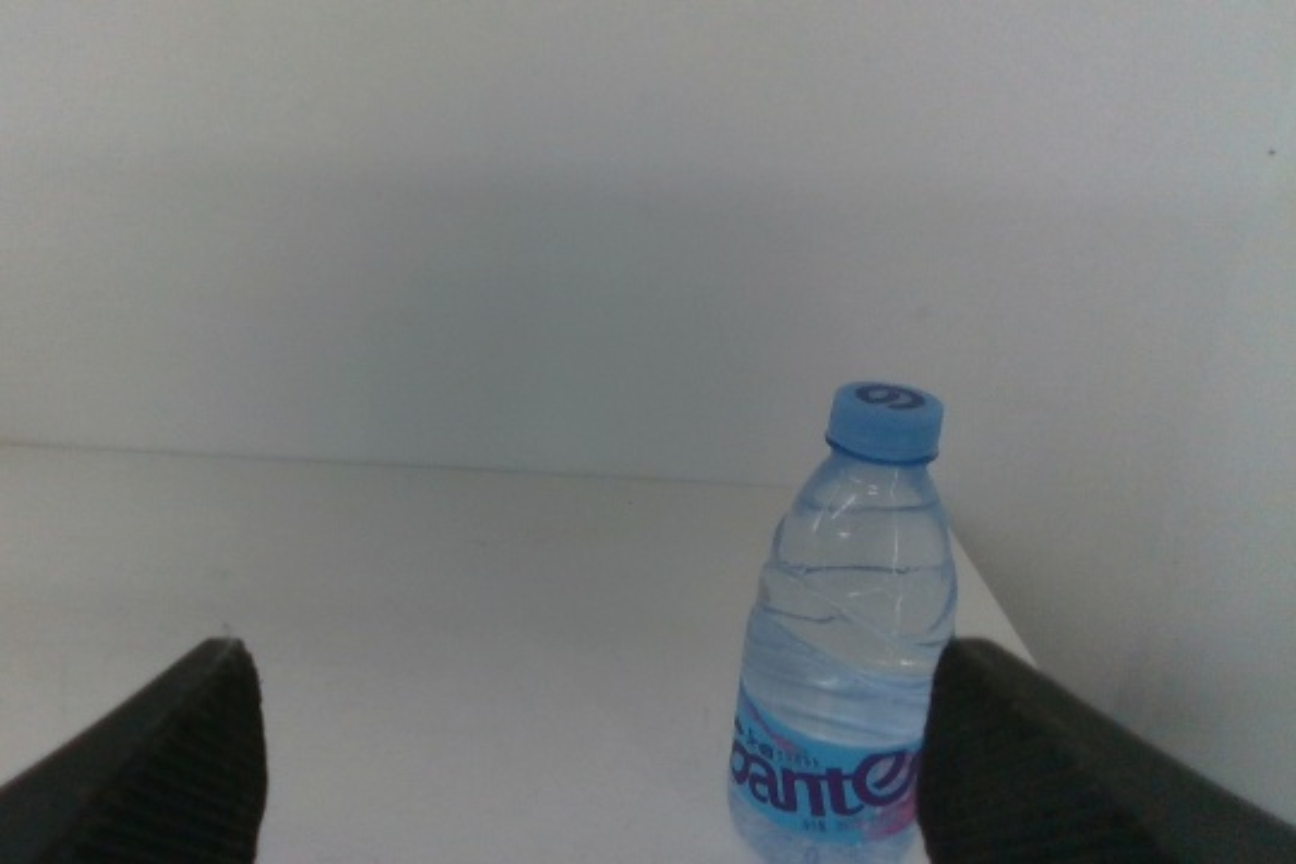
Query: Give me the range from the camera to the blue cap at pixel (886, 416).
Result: I'd estimate 31 cm.
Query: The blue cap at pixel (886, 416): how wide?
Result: Looks like 3 cm.
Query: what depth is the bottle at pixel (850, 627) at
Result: Roughly 33 cm.
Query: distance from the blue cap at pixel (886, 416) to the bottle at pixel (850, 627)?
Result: The distance is about 7 cm.
